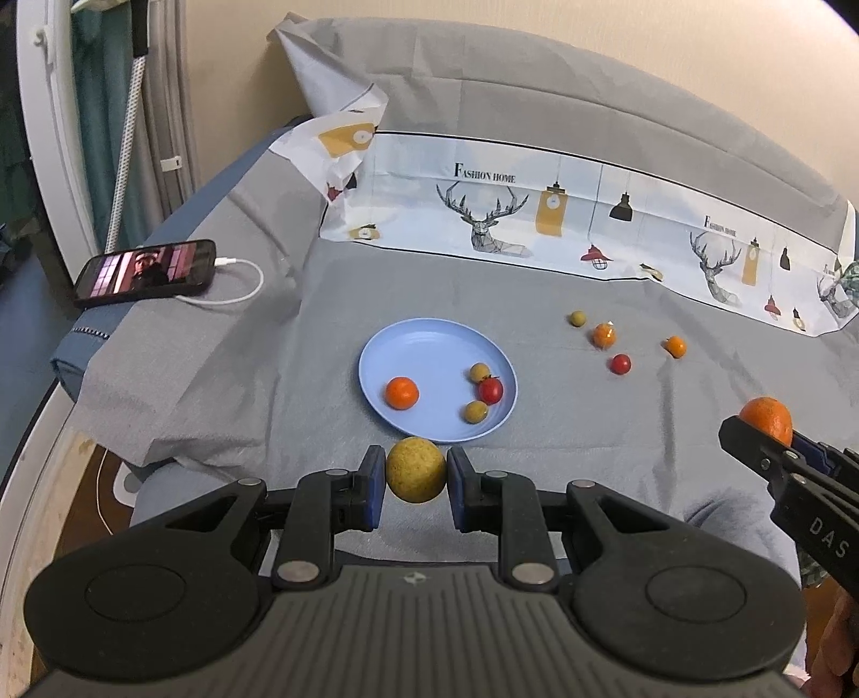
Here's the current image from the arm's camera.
Which way the yellow-green fruit seen at (416, 471) moves to reach the phone, left or right in the image: left.
toward the phone, the camera-relative depth direction for the blue plate seen at (434, 352): closer
Distance to the camera of the blue plate seen at (434, 352), compared with the yellow-green fruit seen at (416, 471): farther.
